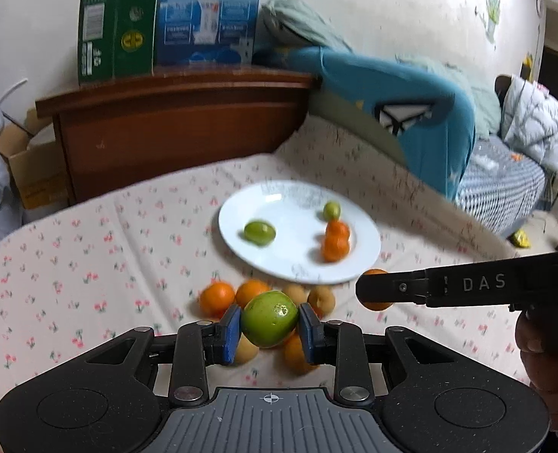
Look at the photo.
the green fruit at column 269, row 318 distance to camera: 13.7cm
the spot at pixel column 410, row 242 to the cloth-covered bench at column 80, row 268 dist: 42.1cm
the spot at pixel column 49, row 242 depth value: 27.4cm
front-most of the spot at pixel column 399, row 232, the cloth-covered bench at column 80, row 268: the cloth-covered bench at column 80, row 268
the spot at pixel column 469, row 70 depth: 123.5cm
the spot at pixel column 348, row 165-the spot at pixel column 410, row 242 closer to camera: the spot at pixel column 410, row 242
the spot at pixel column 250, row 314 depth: 14.0cm
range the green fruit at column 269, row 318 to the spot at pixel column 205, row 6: 67.7cm
